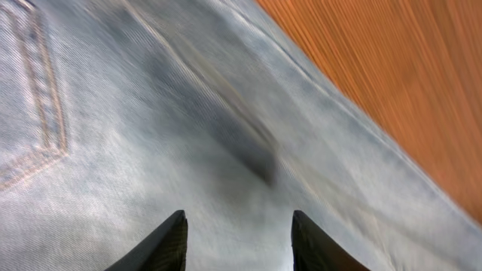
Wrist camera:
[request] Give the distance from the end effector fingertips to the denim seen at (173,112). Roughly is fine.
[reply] It measures 7 centimeters.
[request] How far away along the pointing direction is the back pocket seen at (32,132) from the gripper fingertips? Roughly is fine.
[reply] Around 4 centimeters forward.
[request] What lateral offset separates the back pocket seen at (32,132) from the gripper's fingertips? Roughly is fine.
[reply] 10 centimeters left to line up with the back pocket seen at (32,132).
